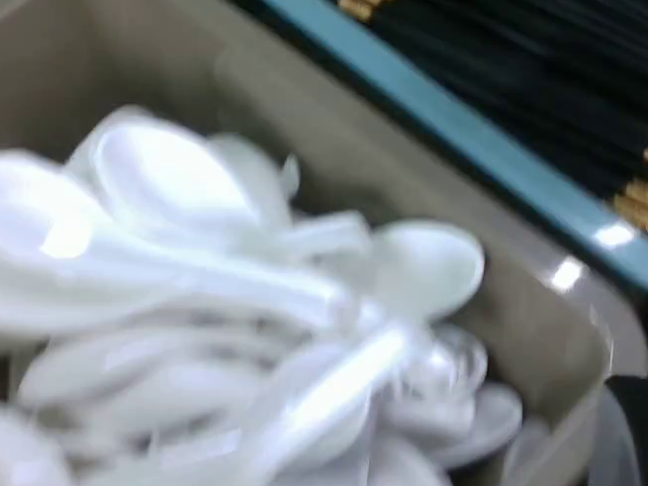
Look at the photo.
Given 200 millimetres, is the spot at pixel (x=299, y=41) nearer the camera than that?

no

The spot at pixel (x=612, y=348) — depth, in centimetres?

~29.2 centimetres

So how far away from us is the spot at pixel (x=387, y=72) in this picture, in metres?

~0.354 metres

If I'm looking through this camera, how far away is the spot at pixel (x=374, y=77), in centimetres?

~35.4 centimetres

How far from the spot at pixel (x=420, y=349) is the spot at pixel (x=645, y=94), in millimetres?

~204 millimetres

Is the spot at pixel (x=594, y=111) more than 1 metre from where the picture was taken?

no

